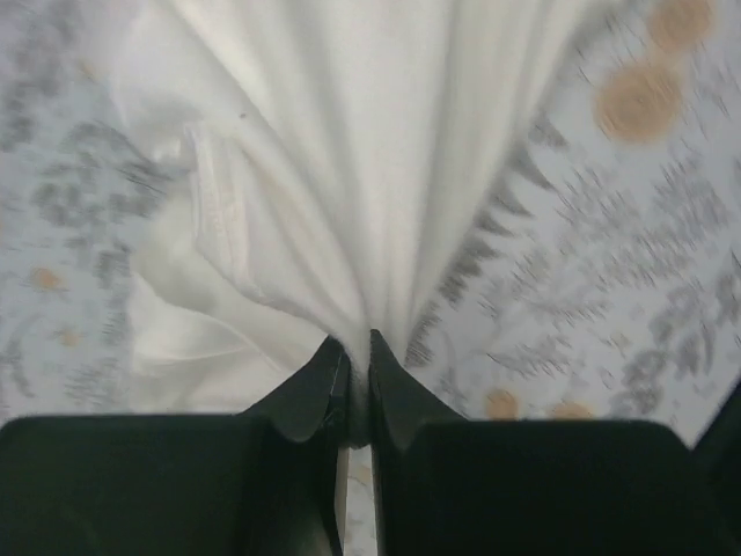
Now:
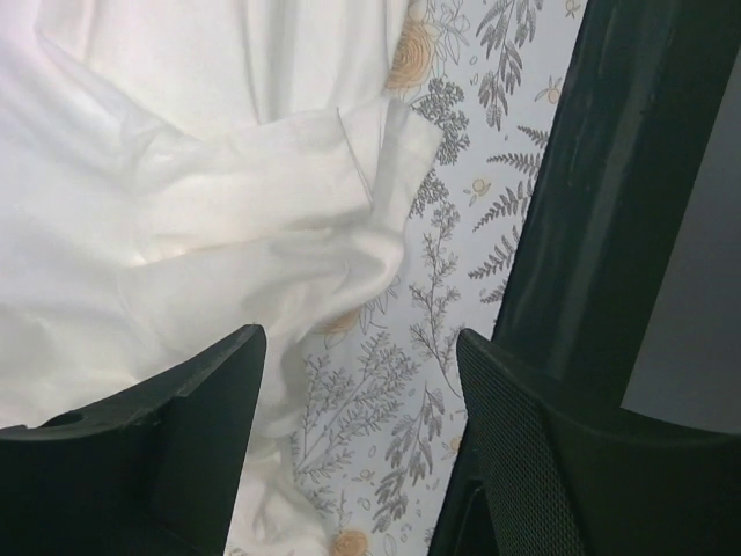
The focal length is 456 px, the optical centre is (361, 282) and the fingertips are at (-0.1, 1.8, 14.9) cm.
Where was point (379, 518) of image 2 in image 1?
[617, 405]
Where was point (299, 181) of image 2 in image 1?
out of view
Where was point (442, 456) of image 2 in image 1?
[727, 355]
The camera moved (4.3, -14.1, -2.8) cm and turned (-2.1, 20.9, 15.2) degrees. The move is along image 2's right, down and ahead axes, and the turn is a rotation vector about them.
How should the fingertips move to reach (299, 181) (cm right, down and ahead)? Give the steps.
Same point in image 1: out of view, so can't triangulate
Depth ≈ 21.7 cm
Right of the camera = (x - centre x) × depth / focal length = (299 - 361) × 21.7 / 456 = -3.0 cm
Down from the camera = (y - centre y) × depth / focal length = (181 - 282) × 21.7 / 456 = -4.8 cm
From the fingertips = (right, down, depth) - fingertips = (-3.0, -4.8, 21.7) - (-0.1, 1.8, 14.9) = (-2.9, -6.6, 6.8) cm
If I closed now, would that point be between the fingertips? no
